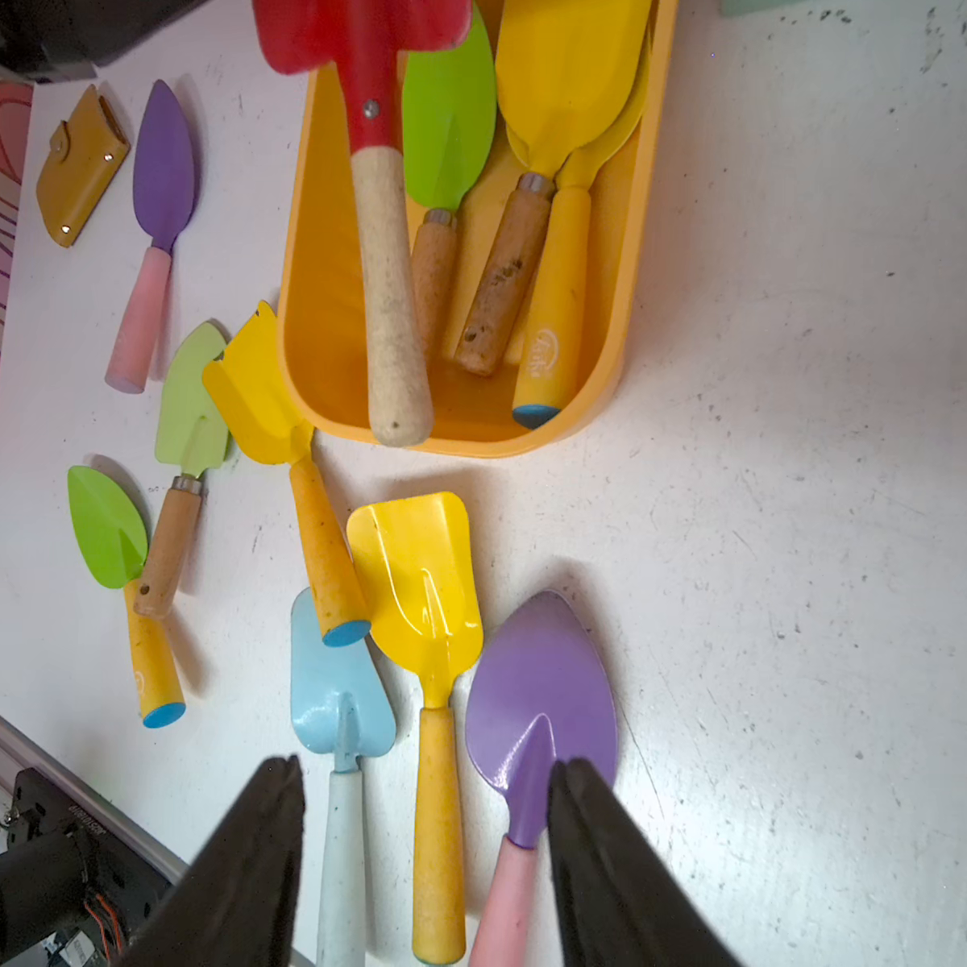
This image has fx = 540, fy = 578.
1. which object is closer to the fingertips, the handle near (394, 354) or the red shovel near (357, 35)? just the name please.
handle
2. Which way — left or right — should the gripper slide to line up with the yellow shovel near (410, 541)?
left
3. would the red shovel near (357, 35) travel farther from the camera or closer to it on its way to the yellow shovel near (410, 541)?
farther
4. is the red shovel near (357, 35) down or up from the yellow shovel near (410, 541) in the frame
up
